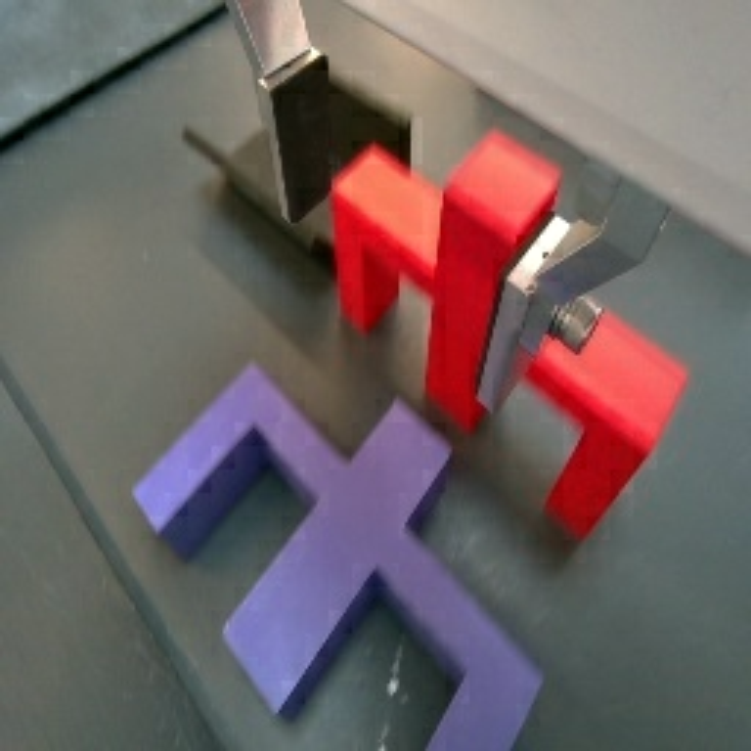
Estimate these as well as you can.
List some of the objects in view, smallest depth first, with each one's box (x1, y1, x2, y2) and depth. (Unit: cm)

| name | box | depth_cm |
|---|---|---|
| red plastic block | [528, 314, 686, 540] | 16.3 |
| purple plastic block | [135, 370, 540, 751] | 18.0 |
| red plastic block | [331, 132, 560, 431] | 20.3 |
| black plastic part | [185, 76, 411, 255] | 29.4 |

